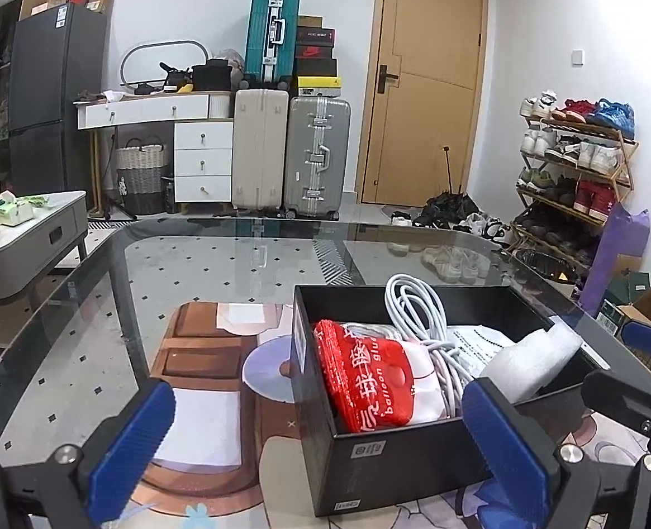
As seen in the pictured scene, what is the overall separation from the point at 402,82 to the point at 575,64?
1252 mm

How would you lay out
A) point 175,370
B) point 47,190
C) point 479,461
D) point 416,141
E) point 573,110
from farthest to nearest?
point 416,141
point 47,190
point 573,110
point 175,370
point 479,461

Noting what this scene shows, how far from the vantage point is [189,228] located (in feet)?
1.794

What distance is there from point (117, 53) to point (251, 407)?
259.0cm

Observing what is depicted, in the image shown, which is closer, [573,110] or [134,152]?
[573,110]

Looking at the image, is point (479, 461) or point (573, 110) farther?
point (573, 110)

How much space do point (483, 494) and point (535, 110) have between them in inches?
76.80

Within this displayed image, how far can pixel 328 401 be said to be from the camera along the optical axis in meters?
0.128

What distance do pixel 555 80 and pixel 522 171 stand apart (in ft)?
2.356

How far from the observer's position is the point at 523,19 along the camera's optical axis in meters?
1.695

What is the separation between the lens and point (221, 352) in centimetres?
25.5

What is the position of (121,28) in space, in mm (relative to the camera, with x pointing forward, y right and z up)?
(1656, -1404, 1673)

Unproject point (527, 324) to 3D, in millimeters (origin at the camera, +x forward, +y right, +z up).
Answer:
(227, 154, -44)

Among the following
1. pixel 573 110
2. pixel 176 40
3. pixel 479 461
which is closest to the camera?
pixel 479 461

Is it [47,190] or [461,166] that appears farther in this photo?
[461,166]

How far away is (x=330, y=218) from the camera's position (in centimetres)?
205.3

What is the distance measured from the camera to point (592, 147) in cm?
115.1

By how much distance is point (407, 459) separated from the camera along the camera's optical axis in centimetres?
12.7

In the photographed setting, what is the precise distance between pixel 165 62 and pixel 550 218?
253.2cm

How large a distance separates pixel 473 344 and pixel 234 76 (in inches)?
79.20

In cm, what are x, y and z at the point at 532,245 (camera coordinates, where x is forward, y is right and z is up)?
(161.6, 112.0, 11.4)

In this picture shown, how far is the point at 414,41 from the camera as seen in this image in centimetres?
207.6

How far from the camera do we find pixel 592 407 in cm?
11.0
